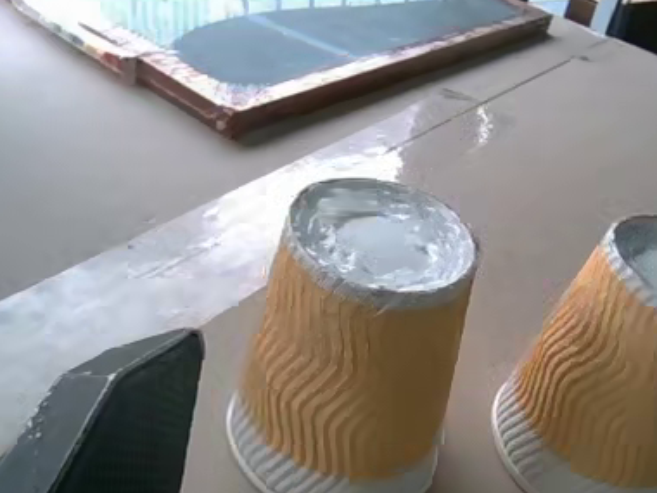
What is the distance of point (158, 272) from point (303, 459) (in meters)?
0.120

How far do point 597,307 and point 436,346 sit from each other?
52 millimetres

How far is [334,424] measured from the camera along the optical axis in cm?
19.0

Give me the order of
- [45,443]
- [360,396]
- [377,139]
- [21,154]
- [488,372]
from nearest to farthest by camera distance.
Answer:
1. [45,443]
2. [360,396]
3. [488,372]
4. [21,154]
5. [377,139]

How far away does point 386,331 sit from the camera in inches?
6.87

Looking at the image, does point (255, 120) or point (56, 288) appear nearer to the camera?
point (56, 288)

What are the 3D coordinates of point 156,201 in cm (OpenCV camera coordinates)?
(-8.0, -2.0, 32.9)

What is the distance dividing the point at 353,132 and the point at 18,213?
19.2cm

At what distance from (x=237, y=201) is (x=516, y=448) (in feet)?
0.594

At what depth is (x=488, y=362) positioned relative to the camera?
26.9cm

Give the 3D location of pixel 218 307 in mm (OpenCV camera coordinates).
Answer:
(-43, 24, 274)

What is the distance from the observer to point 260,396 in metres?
0.199

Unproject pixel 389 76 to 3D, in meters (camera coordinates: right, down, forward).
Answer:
(0.043, -0.116, 0.479)

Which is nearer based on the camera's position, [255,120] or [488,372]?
[488,372]

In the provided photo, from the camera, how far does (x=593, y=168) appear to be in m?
0.424

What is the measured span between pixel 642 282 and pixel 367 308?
78 mm

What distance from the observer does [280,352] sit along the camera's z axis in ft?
0.617

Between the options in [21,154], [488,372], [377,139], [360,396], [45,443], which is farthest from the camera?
[377,139]

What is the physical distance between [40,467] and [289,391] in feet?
0.417

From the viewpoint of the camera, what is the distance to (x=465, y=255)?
0.591ft

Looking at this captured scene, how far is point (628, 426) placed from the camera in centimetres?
19.7

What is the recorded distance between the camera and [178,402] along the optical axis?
92mm

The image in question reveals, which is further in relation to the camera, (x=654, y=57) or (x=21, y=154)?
(x=654, y=57)
